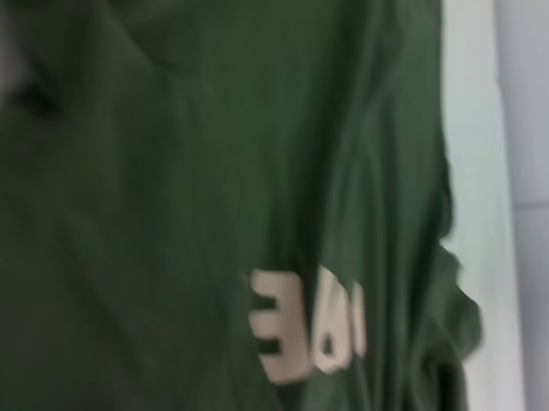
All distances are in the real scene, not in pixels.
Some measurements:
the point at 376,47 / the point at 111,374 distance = 11.5in
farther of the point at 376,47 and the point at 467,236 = the point at 467,236
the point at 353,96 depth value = 13.0in
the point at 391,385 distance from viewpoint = 14.0in
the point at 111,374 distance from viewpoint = 6.9in
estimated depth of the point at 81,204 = 6.5in
